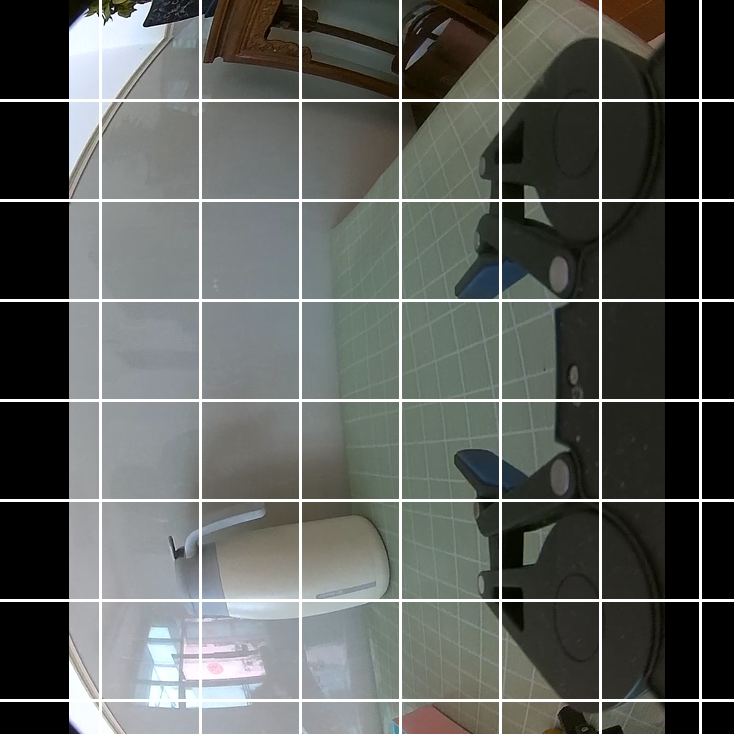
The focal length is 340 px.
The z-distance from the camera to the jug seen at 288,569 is 13.5 in.
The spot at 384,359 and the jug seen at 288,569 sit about 10.8 in from each other.
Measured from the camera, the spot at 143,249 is 17.9 in away.
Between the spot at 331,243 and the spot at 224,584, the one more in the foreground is the spot at 224,584.
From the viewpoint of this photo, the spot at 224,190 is 20.9 in away.
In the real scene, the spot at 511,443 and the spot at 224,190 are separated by 23.7 in, point to point.
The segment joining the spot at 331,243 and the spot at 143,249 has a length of 13.0 in.
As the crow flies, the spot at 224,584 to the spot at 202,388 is 10.7 in.
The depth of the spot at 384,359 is 16.0 in.
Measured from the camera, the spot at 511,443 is 9.1 in away.
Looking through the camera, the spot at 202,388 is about 18.1 in away.
